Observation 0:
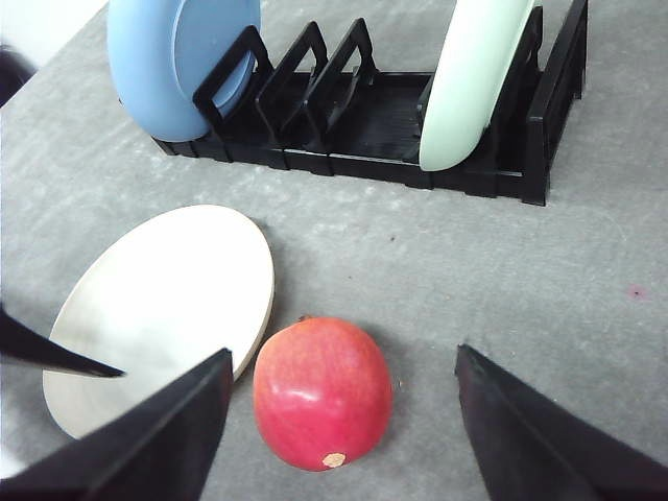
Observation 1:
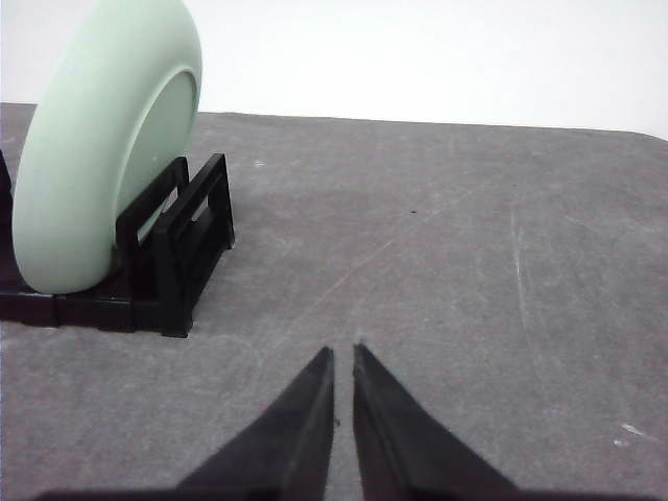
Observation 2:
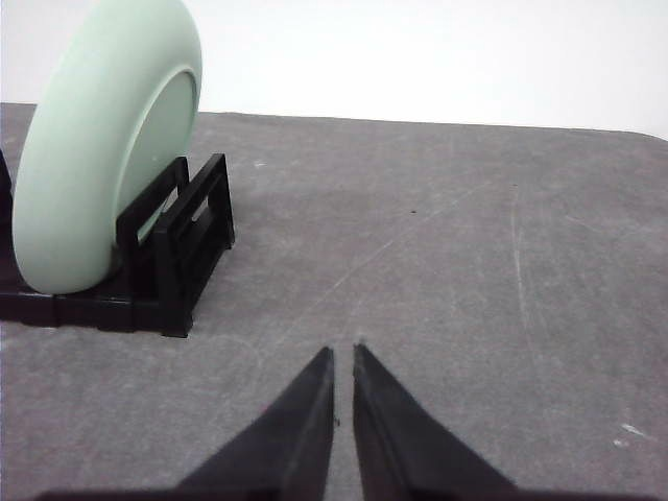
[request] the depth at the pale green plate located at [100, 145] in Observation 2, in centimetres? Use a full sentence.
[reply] Along the camera's viewing axis, the pale green plate located at [100, 145] in Observation 2 is 22.0 centimetres out.
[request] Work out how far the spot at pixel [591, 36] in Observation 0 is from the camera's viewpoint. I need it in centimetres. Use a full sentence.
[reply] As far as I can tell, the spot at pixel [591, 36] in Observation 0 is 39.1 centimetres from the camera.
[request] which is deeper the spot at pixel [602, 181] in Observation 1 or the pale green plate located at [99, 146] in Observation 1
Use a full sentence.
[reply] Between the spot at pixel [602, 181] in Observation 1 and the pale green plate located at [99, 146] in Observation 1, the more distant from the lens is the spot at pixel [602, 181] in Observation 1.
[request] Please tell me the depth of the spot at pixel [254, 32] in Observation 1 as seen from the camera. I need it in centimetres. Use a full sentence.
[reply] The camera is separated from the spot at pixel [254, 32] in Observation 1 by 63.1 centimetres.
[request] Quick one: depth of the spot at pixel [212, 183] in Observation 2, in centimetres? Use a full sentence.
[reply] The spot at pixel [212, 183] in Observation 2 lies at roughly 32.8 centimetres from the camera.
